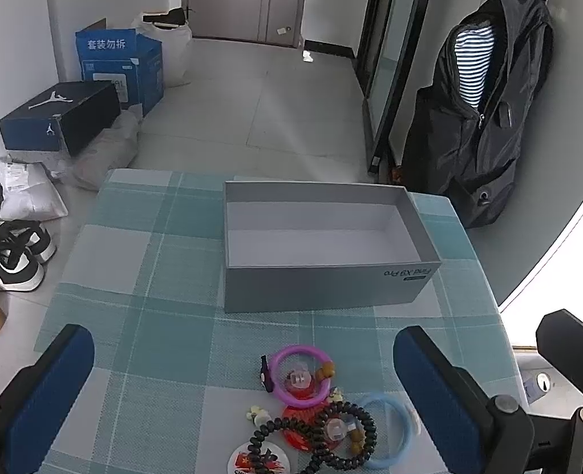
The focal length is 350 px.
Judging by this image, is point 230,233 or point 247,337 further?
point 230,233

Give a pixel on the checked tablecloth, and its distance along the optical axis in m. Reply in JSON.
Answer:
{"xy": [152, 414], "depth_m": 0.216}

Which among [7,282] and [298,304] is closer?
[298,304]

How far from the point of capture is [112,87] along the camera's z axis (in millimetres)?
979

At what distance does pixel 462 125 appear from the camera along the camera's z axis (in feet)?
1.617

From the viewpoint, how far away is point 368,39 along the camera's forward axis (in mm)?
1896

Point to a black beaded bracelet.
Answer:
(348, 437)

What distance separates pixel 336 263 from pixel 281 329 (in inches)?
3.58

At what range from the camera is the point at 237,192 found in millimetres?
315

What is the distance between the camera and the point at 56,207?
834 millimetres

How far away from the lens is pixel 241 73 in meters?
1.734

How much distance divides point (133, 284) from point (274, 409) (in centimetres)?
16.2

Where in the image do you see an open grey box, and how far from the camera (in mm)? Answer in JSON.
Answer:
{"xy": [328, 294], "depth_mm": 288}

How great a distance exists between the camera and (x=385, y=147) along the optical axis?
1.154 metres

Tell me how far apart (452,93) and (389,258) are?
0.267 metres

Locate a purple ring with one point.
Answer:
[303, 374]

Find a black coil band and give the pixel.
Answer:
(283, 457)

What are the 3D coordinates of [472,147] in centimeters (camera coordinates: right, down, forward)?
(30.0, -14.3, 50.9)

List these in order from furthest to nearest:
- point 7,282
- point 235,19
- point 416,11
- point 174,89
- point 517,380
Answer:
point 235,19, point 174,89, point 416,11, point 7,282, point 517,380

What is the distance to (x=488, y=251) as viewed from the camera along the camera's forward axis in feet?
1.977

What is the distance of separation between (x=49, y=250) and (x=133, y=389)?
2.346ft

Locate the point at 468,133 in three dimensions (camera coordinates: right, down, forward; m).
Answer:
(0.289, -0.161, 0.497)

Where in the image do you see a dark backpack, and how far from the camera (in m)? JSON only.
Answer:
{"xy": [477, 110], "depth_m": 0.475}
